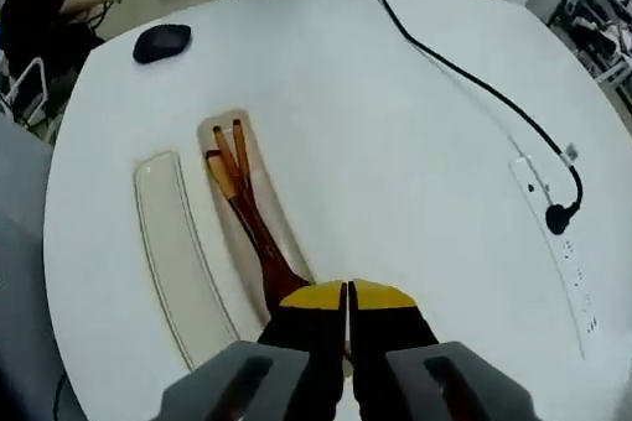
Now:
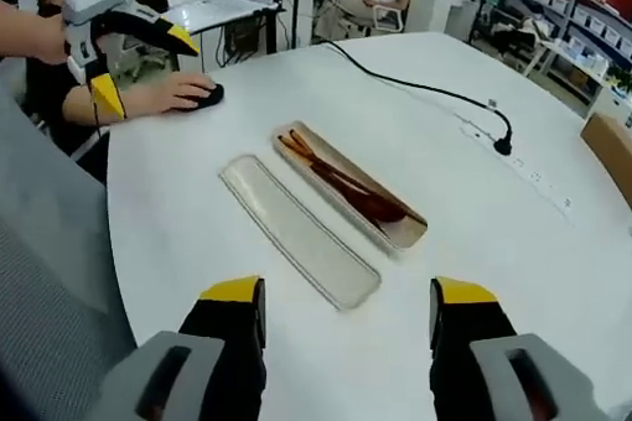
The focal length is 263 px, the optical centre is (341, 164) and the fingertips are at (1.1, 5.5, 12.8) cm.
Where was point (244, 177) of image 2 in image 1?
[153, 184]
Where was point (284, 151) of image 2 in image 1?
[210, 157]
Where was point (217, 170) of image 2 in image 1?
[133, 163]
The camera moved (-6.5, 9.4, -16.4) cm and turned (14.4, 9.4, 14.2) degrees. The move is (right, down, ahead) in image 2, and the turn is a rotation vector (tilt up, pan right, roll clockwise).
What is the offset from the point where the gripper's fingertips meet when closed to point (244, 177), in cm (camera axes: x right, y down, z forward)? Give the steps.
Same point in image 1: (153, 184)
Lens distortion: too large to triangulate
Depth ≈ 31.7 cm
Right of the camera ≈ -12.3 cm
Down from the camera ≈ 1.7 cm
Offset = (right, down, depth) - fingertips = (-12.3, 1.7, 31.7) - (1.1, 5.5, 12.8) = (-13.4, -3.8, 18.9) cm
Would the fingertips close on that exact spot? no
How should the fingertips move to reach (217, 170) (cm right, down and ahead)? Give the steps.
Same point in image 1: (133, 163)
Lens distortion: too large to triangulate
Depth ≈ 32.2 cm
Right of the camera ≈ -16.6 cm
Down from the camera ≈ 0.7 cm
Offset = (right, down, depth) - fingertips = (-16.6, 0.7, 32.2) - (1.1, 5.5, 12.8) = (-17.7, -4.8, 19.4) cm
Would the fingertips close on that exact spot? no
